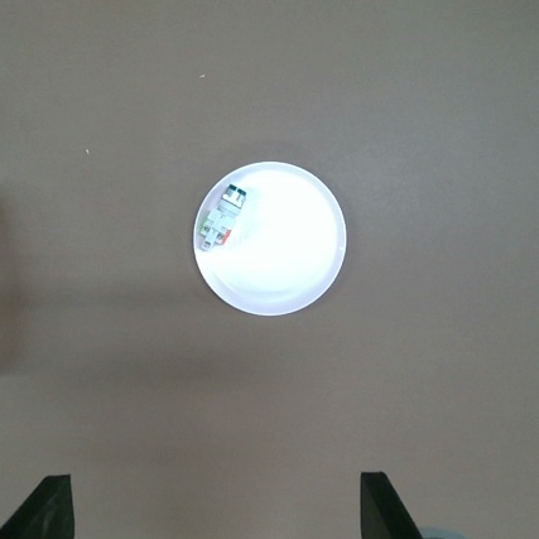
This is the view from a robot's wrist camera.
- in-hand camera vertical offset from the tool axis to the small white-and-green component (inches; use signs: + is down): -4.4
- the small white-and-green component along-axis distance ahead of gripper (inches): 17.0
